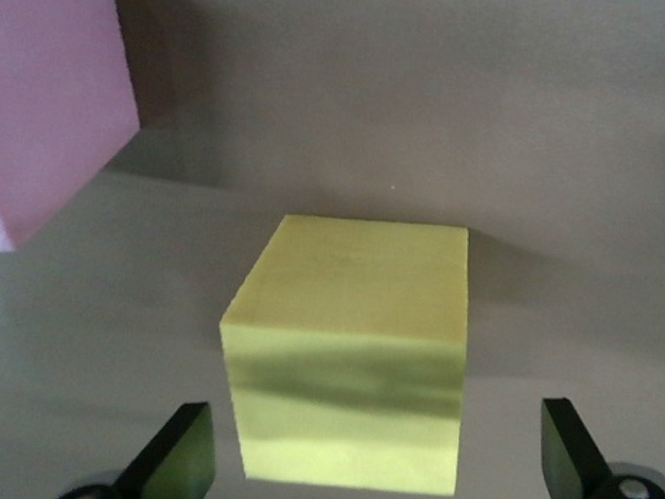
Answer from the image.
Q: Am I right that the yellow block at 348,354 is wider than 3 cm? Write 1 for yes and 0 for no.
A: 1
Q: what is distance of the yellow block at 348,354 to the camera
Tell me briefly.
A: 14.0 cm.
